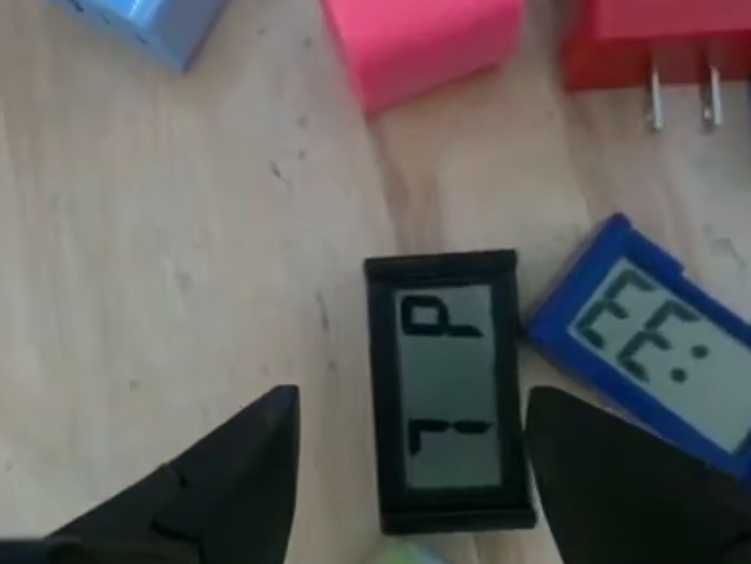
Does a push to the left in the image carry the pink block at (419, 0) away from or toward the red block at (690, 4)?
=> away from
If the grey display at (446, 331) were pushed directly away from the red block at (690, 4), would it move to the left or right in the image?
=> left
